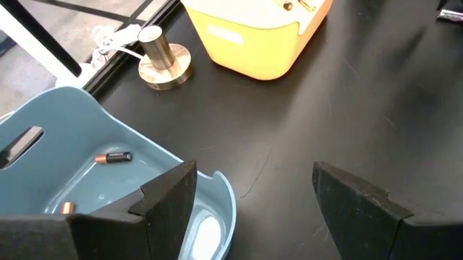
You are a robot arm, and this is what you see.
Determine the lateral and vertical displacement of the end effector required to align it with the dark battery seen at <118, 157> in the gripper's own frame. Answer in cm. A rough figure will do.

Left: 19 cm, then down: 10 cm

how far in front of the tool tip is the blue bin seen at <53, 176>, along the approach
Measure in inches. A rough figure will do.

Approx. 8 in

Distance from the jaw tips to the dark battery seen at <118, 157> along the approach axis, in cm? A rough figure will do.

Approx. 22 cm

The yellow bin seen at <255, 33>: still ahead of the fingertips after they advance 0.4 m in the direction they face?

No

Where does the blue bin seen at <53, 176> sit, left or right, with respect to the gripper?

Left

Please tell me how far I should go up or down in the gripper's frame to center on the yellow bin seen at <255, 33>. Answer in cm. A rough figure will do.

Up: 7 cm

